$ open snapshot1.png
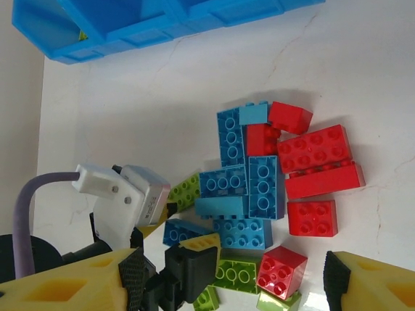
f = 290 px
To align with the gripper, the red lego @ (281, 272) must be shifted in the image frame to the left.
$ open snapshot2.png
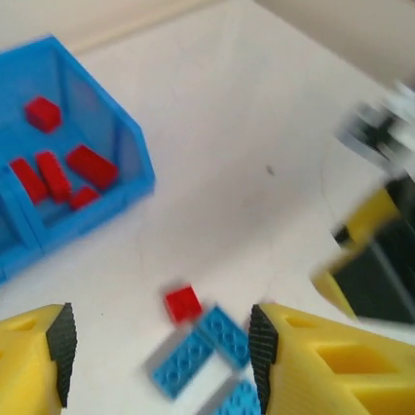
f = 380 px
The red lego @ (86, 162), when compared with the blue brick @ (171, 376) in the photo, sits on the left.
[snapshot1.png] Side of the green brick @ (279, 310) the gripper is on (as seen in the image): left
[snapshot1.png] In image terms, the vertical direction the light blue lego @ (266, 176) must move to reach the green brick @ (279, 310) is down.
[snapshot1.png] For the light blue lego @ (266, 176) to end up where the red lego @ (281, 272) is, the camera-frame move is 1.0 cm right, 8.5 cm down and 3.0 cm back.
